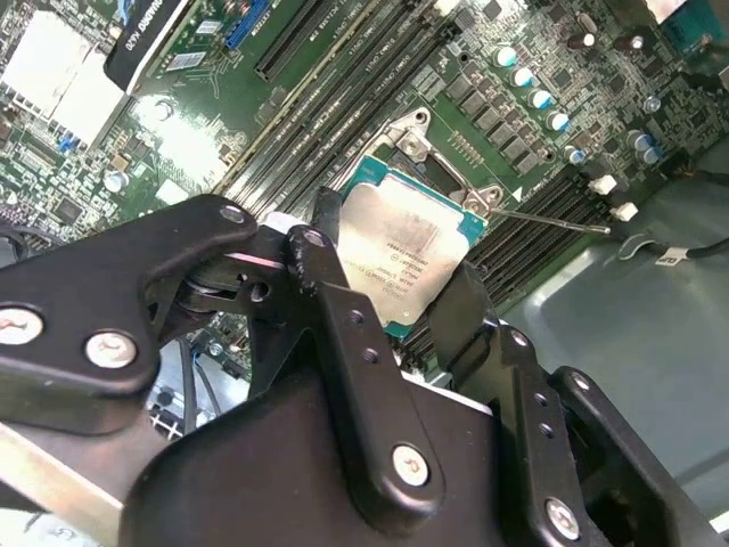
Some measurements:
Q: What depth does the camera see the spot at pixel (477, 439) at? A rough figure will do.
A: 8 centimetres from the camera.
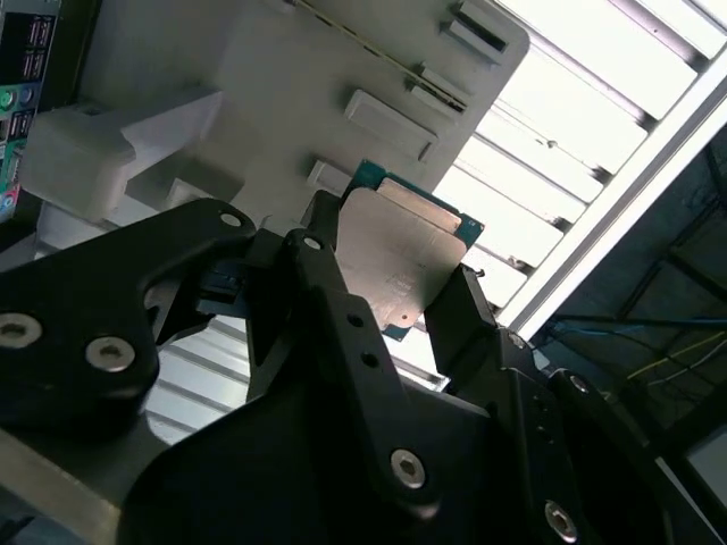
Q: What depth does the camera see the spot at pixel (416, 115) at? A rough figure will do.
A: 27 centimetres from the camera.
